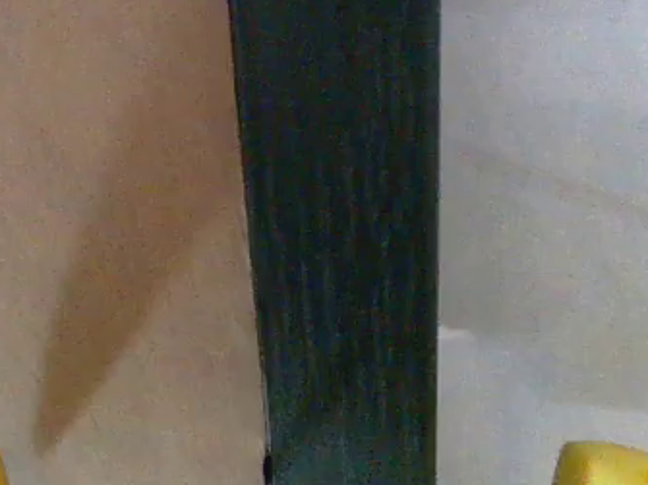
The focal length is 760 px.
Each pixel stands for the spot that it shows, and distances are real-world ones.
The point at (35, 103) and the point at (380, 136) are 2 inches apart.
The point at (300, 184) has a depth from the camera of 3 inches.
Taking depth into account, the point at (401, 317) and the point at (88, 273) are 2 inches apart.
